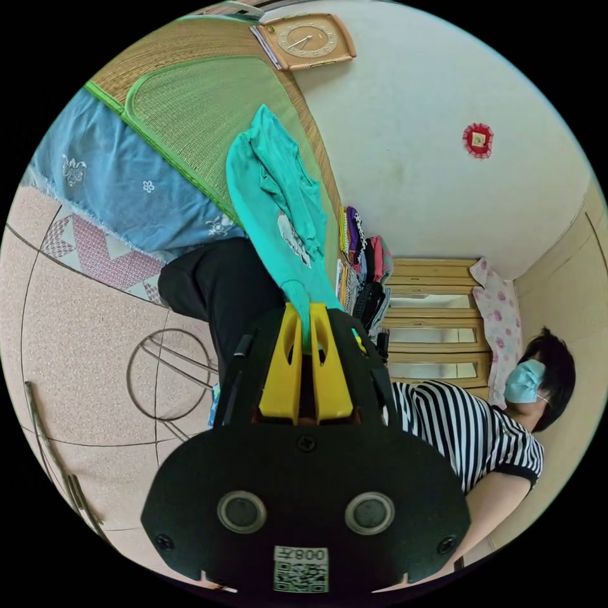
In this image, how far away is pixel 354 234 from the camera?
4.509ft

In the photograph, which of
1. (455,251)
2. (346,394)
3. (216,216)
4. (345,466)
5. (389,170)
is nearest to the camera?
(345,466)

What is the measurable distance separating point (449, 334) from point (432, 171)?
69.31 inches

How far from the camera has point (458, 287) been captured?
1.72 metres

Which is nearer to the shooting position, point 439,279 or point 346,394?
point 346,394

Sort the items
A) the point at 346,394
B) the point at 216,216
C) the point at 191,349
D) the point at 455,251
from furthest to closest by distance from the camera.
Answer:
the point at 455,251
the point at 191,349
the point at 216,216
the point at 346,394

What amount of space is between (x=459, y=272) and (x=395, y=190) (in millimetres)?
1438

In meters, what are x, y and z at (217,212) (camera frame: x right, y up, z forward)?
(-0.172, 0.187, 0.288)

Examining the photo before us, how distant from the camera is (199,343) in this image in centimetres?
80.8

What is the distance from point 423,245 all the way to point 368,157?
1.33 m

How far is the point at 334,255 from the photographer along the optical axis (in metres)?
1.21

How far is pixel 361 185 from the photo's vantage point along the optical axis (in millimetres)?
1221

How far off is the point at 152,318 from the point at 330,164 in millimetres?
1484

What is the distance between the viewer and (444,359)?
166.3 cm

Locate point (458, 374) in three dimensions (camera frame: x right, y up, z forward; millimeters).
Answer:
(1820, -783, 1577)

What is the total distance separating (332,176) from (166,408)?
5.962ft

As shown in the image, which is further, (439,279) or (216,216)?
(439,279)

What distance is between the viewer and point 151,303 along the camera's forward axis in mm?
587

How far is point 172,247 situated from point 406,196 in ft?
5.55

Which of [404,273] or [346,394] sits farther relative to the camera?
[404,273]

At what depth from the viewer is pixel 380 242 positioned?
67.56 inches

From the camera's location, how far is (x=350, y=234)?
1389mm

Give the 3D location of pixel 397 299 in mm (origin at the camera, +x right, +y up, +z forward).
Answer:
(1126, 119, 2042)
